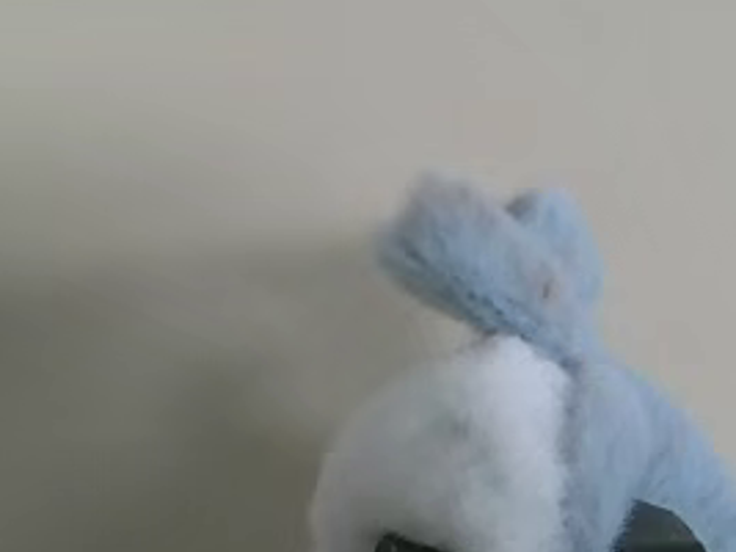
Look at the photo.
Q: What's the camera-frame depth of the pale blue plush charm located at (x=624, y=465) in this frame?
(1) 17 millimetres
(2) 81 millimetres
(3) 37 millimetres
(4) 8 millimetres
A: 2
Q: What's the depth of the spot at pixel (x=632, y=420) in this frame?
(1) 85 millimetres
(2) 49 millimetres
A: 1
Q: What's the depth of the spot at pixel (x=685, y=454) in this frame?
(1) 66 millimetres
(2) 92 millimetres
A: 2
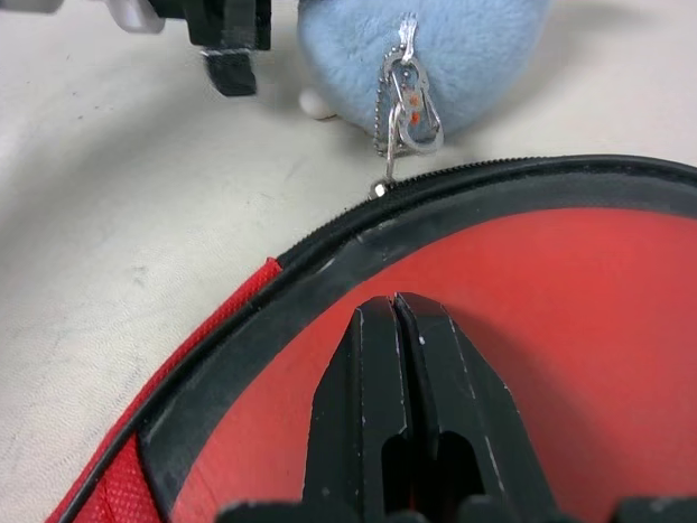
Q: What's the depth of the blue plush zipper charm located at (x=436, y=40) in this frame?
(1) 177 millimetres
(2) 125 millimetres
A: 2
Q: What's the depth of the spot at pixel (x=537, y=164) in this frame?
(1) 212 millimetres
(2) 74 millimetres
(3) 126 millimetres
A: 3
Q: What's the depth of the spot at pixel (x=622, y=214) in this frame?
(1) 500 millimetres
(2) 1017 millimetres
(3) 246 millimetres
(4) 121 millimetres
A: 4
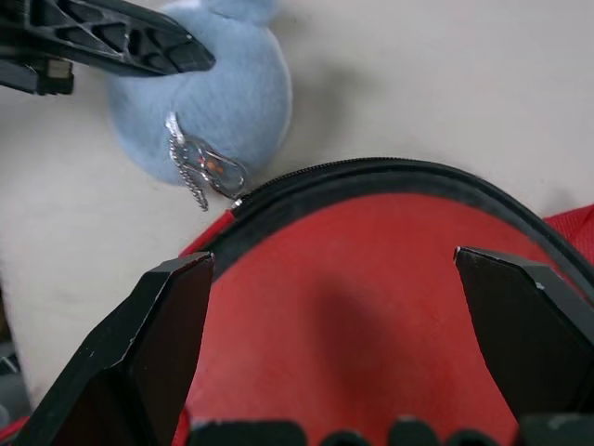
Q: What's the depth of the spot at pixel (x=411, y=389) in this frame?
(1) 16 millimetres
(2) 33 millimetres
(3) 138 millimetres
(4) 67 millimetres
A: 3
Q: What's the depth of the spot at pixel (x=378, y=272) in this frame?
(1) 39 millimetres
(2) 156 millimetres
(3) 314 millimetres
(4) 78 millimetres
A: 2
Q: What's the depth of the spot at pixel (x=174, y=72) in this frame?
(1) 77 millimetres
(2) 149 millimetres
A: 2
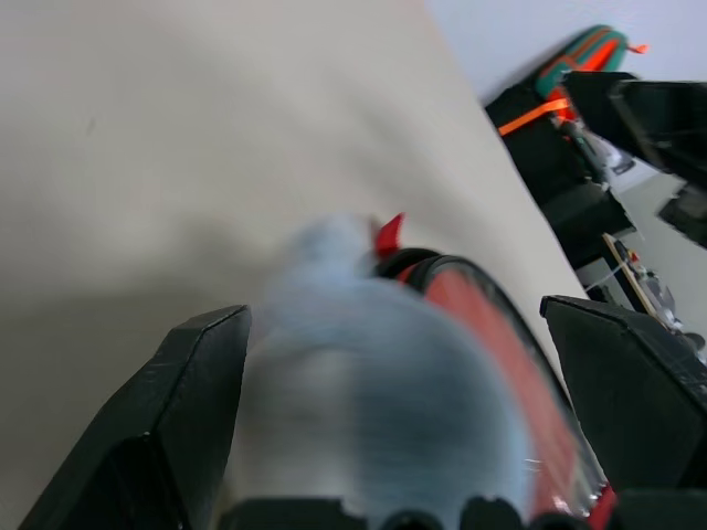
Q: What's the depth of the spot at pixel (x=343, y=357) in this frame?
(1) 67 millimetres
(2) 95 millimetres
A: 2
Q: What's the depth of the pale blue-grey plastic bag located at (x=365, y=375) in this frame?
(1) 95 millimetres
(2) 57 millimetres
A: 1
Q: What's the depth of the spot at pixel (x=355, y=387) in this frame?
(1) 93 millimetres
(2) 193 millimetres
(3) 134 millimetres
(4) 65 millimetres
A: 1
